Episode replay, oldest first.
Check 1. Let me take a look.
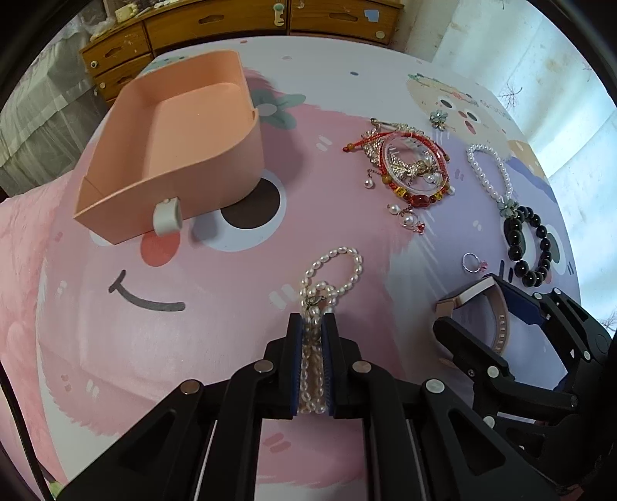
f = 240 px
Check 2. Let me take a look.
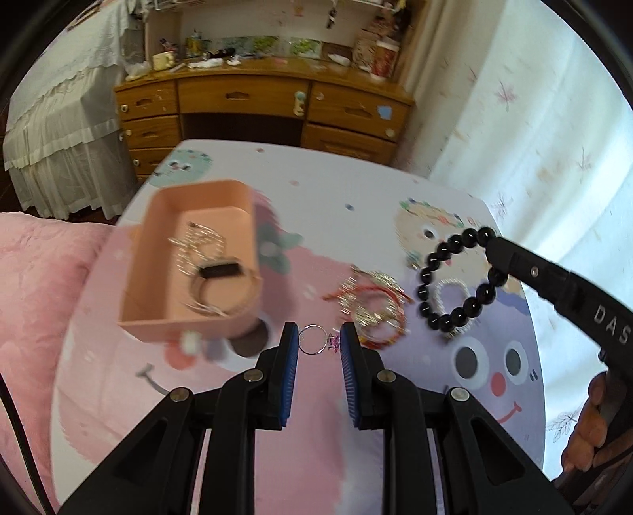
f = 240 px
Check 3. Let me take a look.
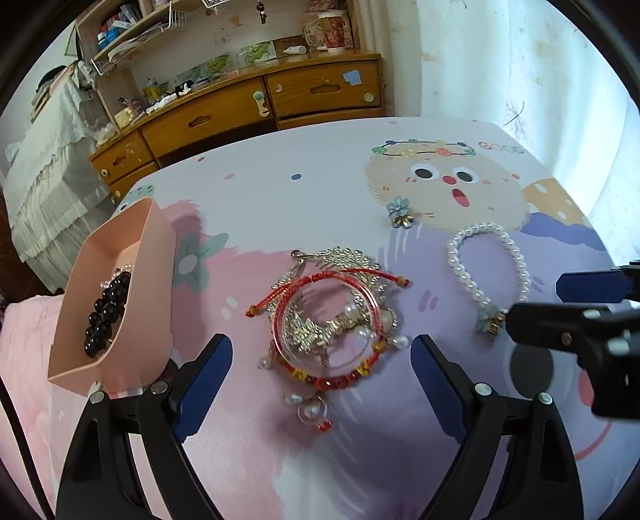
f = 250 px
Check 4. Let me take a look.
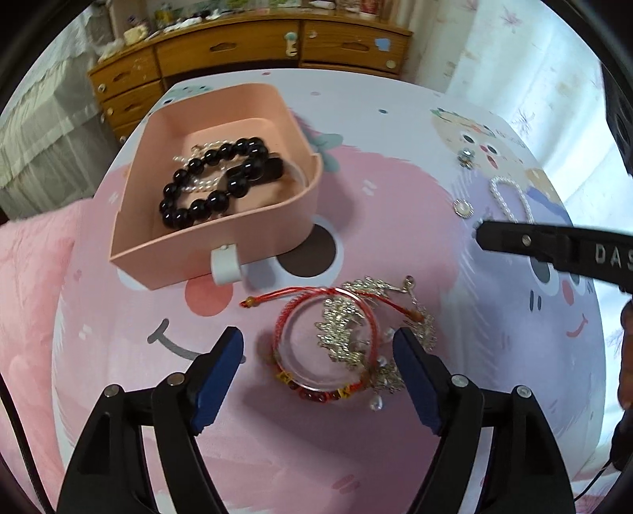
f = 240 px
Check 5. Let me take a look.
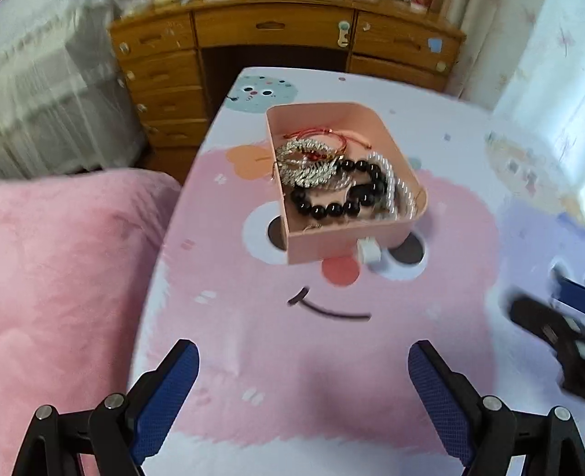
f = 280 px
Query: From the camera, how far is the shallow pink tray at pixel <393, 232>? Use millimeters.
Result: 231 millimetres from the camera.
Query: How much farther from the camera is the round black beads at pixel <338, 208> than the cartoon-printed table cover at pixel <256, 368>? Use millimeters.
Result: The round black beads at pixel <338, 208> sits 44 millimetres further back.
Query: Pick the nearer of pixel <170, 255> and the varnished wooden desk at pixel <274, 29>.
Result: Pixel <170, 255>.
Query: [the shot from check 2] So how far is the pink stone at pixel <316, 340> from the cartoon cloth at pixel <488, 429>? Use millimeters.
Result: Somewhere around 191 millimetres.
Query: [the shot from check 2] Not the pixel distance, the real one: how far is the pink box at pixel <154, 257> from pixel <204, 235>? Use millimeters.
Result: Somewhere around 69 millimetres.
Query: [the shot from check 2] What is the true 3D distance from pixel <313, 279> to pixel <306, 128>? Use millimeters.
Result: Around 705 millimetres.
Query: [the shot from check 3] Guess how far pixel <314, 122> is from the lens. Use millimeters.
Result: About 679 millimetres.
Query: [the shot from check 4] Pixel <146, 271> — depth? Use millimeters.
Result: It's about 121 millimetres away.
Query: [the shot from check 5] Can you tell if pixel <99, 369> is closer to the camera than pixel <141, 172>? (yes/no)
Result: Yes
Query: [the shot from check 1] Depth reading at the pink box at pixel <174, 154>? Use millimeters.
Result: Maybe 163 millimetres.
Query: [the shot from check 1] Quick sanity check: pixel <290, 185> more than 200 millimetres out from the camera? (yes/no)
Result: No
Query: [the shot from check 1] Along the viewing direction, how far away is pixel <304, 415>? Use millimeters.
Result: 118 millimetres, roughly.
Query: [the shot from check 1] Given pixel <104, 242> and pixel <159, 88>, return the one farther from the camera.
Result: That would be pixel <159, 88>.
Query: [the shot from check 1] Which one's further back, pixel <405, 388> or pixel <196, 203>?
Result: Pixel <196, 203>.
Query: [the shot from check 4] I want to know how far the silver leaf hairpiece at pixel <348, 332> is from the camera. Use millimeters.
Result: Estimated at 142 millimetres.
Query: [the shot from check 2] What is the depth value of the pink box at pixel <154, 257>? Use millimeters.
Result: 227 millimetres or so.
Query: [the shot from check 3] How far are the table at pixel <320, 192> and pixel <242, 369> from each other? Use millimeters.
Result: Estimated: 162 millimetres.
